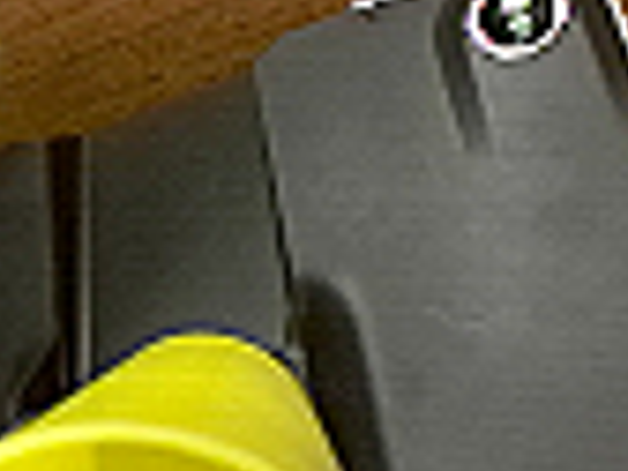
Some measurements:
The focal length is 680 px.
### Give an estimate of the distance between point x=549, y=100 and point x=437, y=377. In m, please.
0.183m

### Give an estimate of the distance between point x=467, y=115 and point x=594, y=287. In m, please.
0.131m

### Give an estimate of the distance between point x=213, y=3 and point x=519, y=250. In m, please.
0.440m

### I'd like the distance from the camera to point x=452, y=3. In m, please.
0.471m

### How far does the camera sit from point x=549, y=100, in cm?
43.5cm

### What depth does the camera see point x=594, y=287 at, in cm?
39.6cm

